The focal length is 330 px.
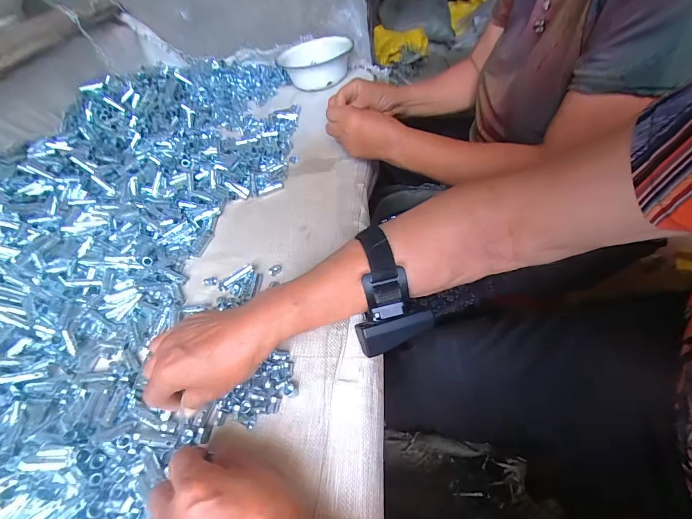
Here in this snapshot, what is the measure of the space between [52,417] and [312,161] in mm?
470

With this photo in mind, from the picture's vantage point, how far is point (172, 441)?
30.2 cm

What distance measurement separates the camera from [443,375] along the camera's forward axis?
0.407 meters

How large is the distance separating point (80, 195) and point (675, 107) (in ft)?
2.274

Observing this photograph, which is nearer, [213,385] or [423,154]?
[213,385]

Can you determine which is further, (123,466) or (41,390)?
(41,390)

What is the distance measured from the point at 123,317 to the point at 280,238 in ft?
0.700

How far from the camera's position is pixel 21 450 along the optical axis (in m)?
0.317

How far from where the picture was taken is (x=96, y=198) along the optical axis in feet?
1.743

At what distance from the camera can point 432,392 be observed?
0.418m

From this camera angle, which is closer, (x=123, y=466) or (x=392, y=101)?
(x=123, y=466)

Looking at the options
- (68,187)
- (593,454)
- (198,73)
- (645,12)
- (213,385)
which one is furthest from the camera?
(198,73)

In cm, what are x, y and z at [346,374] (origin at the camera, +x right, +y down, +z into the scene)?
(0.1, 10.8, 31.4)

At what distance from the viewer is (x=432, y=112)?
2.053 feet

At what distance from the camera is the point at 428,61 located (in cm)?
96.6

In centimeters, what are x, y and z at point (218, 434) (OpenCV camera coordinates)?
(-11.6, 16.0, 30.4)

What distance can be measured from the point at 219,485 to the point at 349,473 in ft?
0.328

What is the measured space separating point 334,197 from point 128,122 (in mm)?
475

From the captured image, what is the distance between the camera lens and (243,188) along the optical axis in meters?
0.534

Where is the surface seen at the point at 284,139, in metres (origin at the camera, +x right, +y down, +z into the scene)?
(-0.115, -0.225, 0.625)

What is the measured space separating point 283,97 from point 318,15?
208 millimetres

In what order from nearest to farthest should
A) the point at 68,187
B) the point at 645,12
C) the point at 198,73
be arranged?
the point at 645,12, the point at 68,187, the point at 198,73

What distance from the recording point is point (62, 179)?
534 mm
